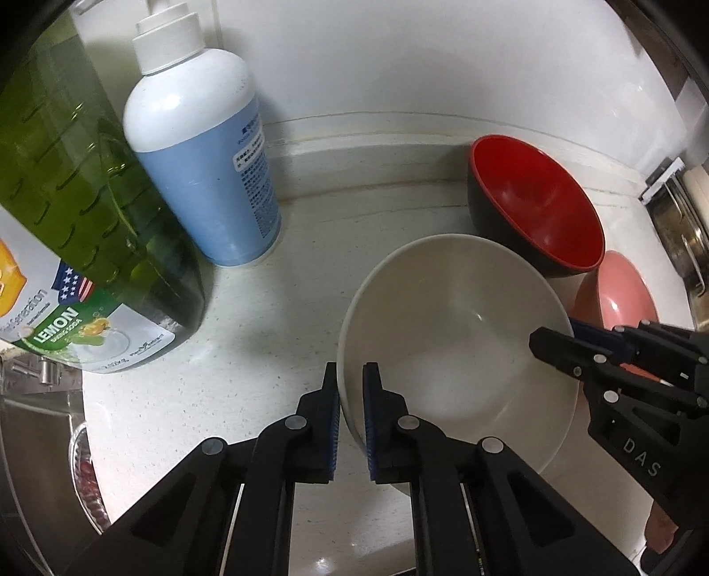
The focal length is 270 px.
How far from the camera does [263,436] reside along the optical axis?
68mm

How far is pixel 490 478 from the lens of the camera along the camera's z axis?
0.053 m

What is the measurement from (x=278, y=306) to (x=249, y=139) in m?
0.097

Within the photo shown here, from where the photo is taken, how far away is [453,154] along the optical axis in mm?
178

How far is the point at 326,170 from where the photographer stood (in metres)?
0.170

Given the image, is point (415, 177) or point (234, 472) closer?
point (234, 472)

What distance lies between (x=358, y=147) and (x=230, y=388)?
0.169 meters

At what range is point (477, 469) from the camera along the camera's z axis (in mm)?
62

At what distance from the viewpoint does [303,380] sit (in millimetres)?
142

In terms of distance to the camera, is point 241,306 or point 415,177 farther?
point 415,177

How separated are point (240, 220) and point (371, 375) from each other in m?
0.089

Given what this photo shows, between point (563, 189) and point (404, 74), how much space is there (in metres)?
0.152

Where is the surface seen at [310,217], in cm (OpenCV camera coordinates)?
(-2.9, -5.9, 18.3)

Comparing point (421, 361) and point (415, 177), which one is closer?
point (421, 361)

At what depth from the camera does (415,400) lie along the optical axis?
0.141 metres

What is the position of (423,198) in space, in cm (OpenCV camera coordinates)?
(5.6, -8.0, 19.8)

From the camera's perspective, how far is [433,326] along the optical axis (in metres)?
0.154
